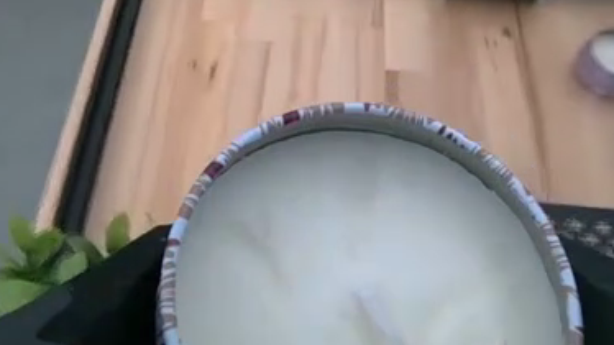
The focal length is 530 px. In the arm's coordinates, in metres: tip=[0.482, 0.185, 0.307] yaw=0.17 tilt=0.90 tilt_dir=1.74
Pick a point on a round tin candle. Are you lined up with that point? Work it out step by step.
Round tin candle: at (366, 283)
Going straight down, the gripper lands at: (350, 245)
Error right in the image ≈ -0.001 m
Error up in the image ≈ -0.015 m
Image right, in the arm's axes = (cos(yaw), sin(yaw)) = (cos(0.17), sin(0.17)) = (0.986, 0.169)
Image up, in the arm's axes = (-sin(yaw), cos(yaw)) = (-0.169, 0.986)
Move = error right × image right + error up × image up = -0.001 × (0.986, 0.169) + (-0.015) × (-0.169, 0.986) = (0.002, -0.015) m
Target = tip + move = (0.482, 0.185) + (0.002, -0.015) = (0.484, 0.170) m
Length of the move = √(0.002² + (-0.015)²) = 0.015 m
Lined up (within 0.02 m)? 0.015 < 0.02, so yes
